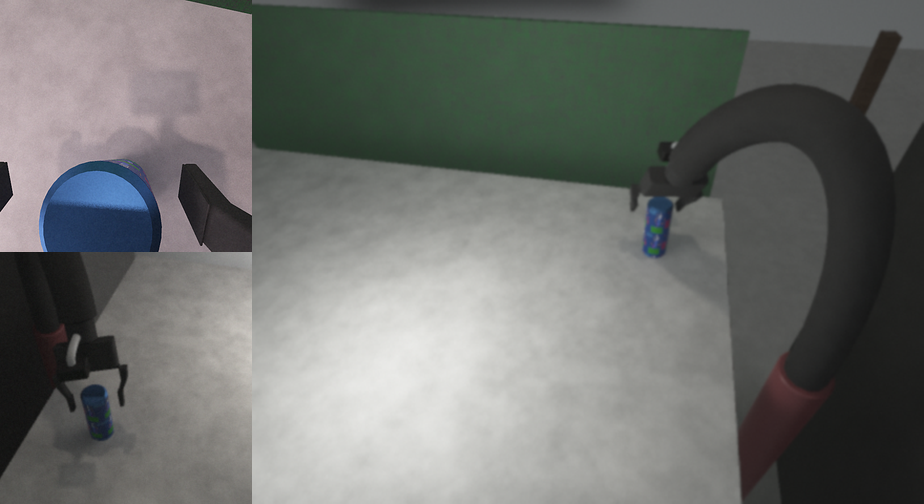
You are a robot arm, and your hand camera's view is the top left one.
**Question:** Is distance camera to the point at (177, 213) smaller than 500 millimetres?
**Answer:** Yes.

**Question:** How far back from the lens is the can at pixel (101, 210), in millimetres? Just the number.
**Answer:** 80

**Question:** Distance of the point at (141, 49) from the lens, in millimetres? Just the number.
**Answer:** 234

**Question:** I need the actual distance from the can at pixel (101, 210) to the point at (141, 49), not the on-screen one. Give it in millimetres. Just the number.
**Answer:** 200

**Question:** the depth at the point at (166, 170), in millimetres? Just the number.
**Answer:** 211

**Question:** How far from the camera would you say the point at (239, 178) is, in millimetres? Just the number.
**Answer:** 205

